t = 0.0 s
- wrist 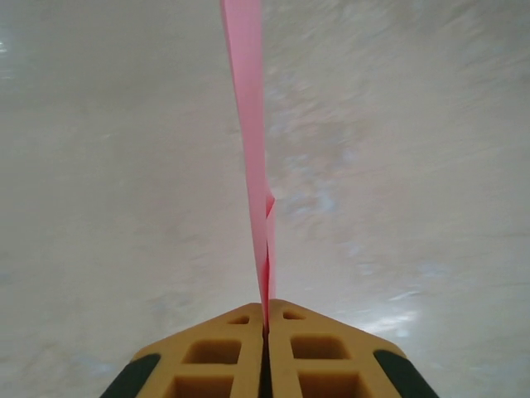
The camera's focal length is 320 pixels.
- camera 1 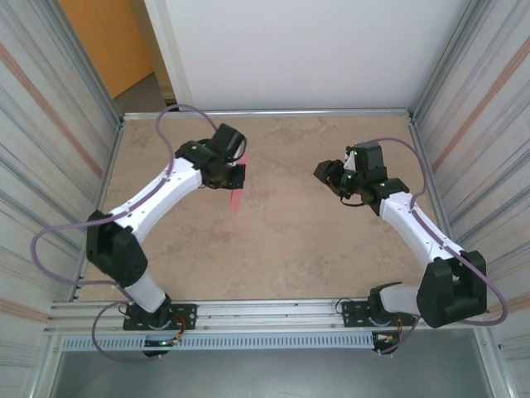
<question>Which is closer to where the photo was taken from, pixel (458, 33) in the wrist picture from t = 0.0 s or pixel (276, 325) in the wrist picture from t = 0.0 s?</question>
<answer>Pixel (276, 325) in the wrist picture from t = 0.0 s</answer>
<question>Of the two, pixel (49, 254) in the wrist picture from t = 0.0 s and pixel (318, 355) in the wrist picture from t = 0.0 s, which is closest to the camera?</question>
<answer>Pixel (318, 355) in the wrist picture from t = 0.0 s</answer>
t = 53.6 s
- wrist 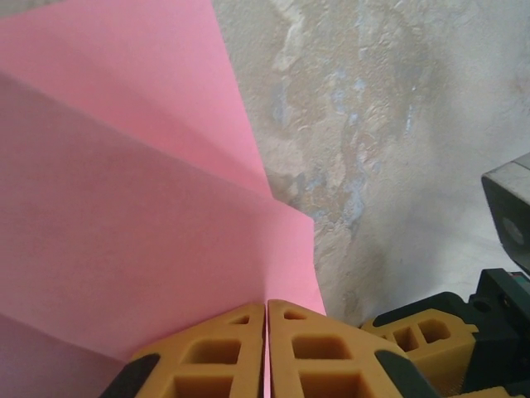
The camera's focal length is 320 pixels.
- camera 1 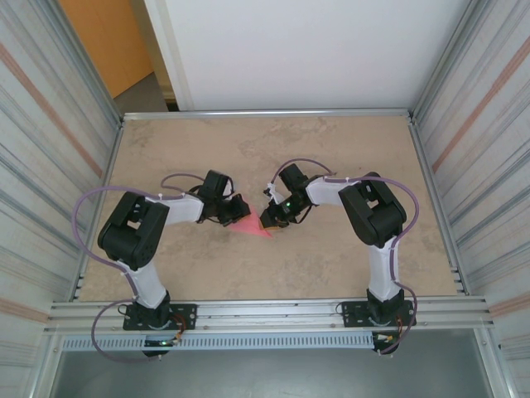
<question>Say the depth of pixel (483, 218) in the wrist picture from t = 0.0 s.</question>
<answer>283 millimeters</answer>
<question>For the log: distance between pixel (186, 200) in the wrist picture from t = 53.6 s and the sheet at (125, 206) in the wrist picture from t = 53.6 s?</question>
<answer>13 millimeters</answer>
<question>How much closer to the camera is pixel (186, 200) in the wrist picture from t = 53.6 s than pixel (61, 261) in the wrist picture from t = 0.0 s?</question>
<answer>179 millimeters</answer>
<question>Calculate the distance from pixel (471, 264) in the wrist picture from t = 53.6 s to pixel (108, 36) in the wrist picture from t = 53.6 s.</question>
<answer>276 millimeters</answer>
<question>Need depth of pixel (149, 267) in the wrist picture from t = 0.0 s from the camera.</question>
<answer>256 millimeters</answer>
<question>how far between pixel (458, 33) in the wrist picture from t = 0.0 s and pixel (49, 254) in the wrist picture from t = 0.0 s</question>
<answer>385 millimeters</answer>
